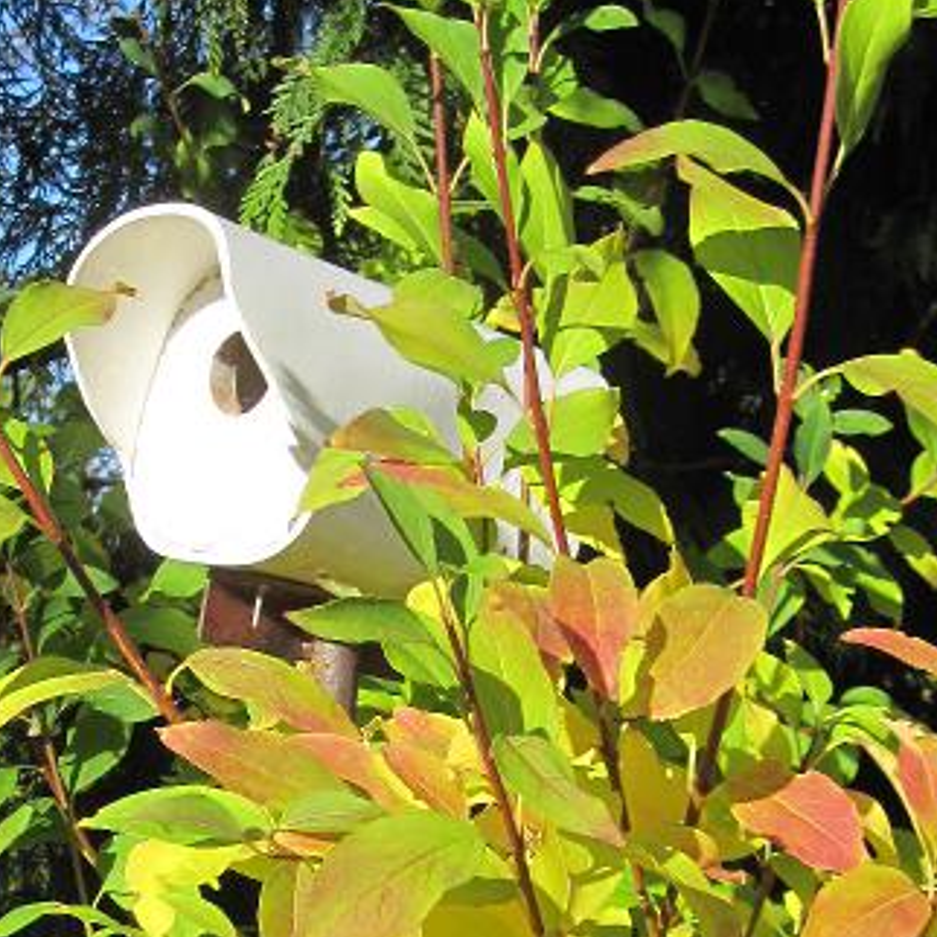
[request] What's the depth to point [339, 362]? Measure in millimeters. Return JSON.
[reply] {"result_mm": 1013}
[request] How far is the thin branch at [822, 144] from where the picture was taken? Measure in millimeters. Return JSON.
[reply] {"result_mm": 798}
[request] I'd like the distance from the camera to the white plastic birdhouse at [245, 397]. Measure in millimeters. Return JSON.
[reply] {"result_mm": 1145}
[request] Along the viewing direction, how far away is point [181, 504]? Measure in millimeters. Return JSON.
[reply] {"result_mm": 1113}
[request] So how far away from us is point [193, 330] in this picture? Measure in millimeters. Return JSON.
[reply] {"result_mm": 1154}
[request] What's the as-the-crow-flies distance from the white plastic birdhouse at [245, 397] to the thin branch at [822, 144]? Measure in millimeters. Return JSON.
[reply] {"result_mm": 408}
